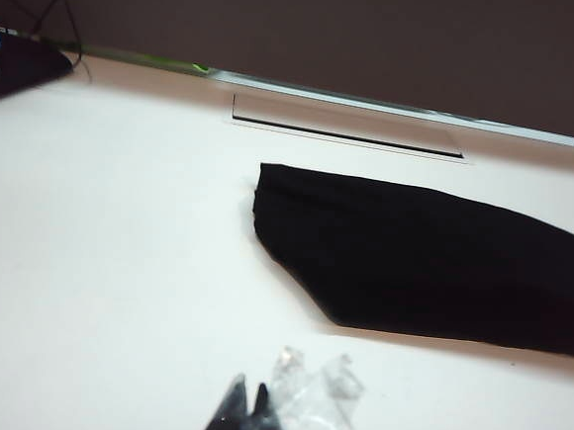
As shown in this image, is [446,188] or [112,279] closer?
[112,279]

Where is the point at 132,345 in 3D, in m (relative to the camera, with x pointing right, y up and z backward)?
(-0.110, -0.093, -0.322)

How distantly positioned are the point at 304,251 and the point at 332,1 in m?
0.429

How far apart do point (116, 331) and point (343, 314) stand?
179mm

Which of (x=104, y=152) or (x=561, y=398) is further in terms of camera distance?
(x=104, y=152)

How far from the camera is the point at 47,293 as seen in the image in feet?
1.125

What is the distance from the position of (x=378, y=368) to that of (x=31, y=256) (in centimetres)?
29.2

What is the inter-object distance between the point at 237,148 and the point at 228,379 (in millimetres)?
338

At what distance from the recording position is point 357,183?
53.7 cm

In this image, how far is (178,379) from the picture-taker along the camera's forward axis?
12.14 inches

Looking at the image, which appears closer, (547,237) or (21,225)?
(21,225)

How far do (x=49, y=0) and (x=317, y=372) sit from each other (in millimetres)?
658

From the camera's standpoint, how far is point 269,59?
0.732 meters

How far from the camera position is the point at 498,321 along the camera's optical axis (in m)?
0.414

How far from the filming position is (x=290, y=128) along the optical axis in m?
0.671

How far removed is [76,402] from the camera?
0.920 ft

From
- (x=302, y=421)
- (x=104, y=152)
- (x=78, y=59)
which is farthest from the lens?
(x=78, y=59)

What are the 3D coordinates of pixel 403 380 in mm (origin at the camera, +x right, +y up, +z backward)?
(90, -129, -348)

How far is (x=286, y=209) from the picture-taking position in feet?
1.572

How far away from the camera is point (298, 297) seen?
0.395 m

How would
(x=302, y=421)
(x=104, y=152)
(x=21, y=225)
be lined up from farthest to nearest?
(x=104, y=152) → (x=21, y=225) → (x=302, y=421)

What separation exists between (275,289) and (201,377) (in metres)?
0.108

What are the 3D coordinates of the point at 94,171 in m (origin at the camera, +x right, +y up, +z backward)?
(-0.203, 0.046, -0.481)
